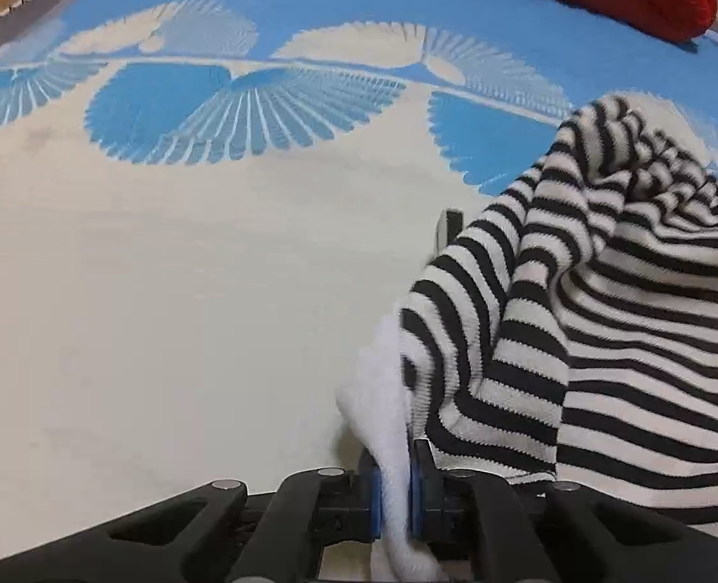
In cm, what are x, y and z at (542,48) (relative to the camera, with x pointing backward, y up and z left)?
(-48.7, 29.2, -20.8)

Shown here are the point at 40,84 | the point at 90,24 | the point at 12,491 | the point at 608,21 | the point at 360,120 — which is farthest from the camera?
the point at 608,21

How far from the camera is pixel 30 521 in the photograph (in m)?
0.163

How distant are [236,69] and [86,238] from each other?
0.221 metres

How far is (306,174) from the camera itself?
1.005 feet

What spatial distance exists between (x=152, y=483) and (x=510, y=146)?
1.058 feet

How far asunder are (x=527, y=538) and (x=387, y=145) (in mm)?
299

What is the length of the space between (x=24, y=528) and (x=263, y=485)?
12.1cm

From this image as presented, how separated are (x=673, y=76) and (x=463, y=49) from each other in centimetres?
32.7

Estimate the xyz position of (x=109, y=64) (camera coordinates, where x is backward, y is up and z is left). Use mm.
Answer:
(-417, 243, 264)

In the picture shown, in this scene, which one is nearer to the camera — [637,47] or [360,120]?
[360,120]

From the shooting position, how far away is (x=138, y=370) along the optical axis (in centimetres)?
21.5

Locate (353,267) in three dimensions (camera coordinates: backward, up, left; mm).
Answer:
(-260, 13, 3)

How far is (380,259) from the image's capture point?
264 millimetres

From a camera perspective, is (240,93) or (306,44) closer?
(240,93)

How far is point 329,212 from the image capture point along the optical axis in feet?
0.935

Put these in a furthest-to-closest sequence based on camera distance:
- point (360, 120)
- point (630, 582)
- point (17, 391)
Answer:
point (360, 120) > point (17, 391) > point (630, 582)

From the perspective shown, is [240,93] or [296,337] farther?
[240,93]

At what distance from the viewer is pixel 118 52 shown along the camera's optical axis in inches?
17.11

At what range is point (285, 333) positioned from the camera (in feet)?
0.762

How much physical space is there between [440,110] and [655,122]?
0.248 meters

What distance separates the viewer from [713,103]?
19.08 inches

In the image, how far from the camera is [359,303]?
0.245m
